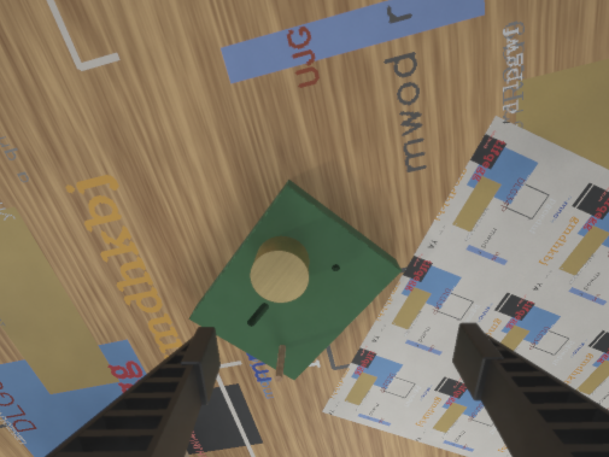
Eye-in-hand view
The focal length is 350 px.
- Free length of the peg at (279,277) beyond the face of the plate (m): 0.02 meters
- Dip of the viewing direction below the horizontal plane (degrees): 70°
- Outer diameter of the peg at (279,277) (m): 0.03 meters
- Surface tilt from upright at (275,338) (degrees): 90°
